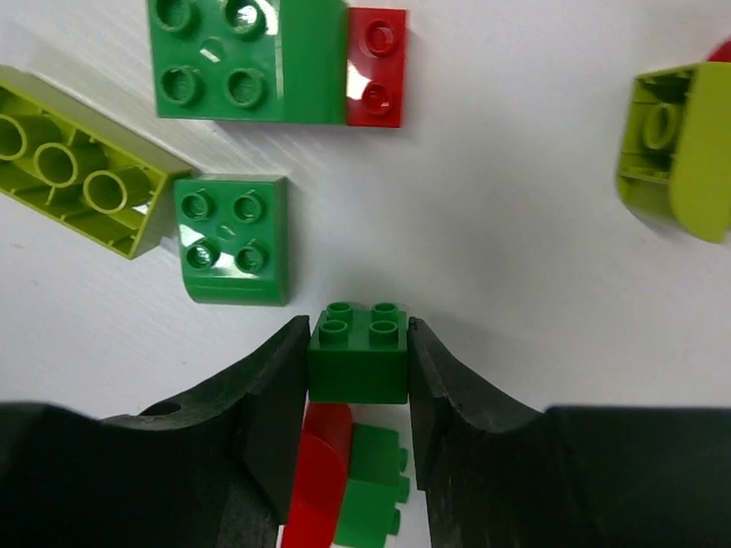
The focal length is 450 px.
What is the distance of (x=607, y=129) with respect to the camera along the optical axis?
14.8 cm

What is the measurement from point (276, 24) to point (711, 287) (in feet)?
0.56

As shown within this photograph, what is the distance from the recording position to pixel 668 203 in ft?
0.42

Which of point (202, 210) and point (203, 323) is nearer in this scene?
point (202, 210)

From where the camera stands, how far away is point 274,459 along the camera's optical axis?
0.314 ft

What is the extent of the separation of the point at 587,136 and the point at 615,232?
0.04m

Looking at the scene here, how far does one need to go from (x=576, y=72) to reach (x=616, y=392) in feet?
0.40

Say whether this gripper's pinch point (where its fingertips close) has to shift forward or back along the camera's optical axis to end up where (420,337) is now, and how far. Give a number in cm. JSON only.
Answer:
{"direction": "back", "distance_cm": 2.8}

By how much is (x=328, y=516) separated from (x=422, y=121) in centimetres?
14.3

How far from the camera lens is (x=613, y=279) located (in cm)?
16.4

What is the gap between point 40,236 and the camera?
16.2cm

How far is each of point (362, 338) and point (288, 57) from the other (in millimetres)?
83

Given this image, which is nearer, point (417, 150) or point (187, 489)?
point (187, 489)

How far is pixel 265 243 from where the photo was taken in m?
0.14

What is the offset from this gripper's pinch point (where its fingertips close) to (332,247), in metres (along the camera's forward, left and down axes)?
(0.012, 0.009, -0.028)

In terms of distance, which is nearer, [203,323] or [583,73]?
[583,73]

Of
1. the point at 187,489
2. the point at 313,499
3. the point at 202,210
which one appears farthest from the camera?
the point at 313,499

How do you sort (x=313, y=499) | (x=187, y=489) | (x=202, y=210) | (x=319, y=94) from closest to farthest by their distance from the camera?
(x=187, y=489), (x=319, y=94), (x=202, y=210), (x=313, y=499)

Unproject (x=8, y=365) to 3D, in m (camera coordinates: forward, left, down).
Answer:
(0.179, 0.148, 0.038)

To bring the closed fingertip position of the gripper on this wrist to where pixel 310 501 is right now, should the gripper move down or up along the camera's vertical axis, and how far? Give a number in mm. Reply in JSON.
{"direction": "down", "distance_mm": 63}

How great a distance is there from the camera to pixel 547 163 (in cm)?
15.2

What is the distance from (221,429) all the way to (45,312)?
0.15 m

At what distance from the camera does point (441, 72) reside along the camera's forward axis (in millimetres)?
143

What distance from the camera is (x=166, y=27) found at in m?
0.10

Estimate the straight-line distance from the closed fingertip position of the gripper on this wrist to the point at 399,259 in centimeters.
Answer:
3.0

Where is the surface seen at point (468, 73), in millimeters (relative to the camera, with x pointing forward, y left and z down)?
(143, -30, -63)

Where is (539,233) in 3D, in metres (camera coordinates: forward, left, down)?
(0.159, -0.058, -0.013)
